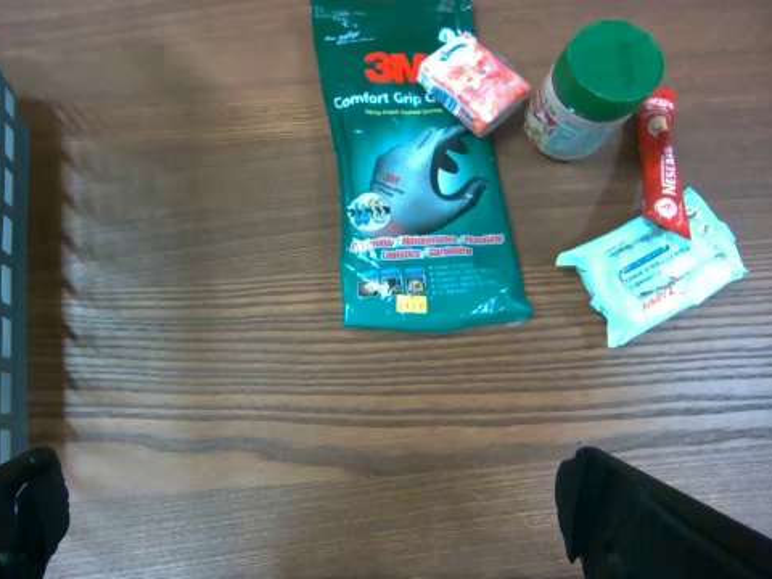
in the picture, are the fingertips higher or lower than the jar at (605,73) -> The fingertips are lower in the picture.
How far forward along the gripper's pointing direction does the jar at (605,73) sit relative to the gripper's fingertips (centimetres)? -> Around 30.5 centimetres to go.
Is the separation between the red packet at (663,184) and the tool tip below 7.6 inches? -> no
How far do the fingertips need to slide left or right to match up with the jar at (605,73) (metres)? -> Something like 0.191 metres to the right.
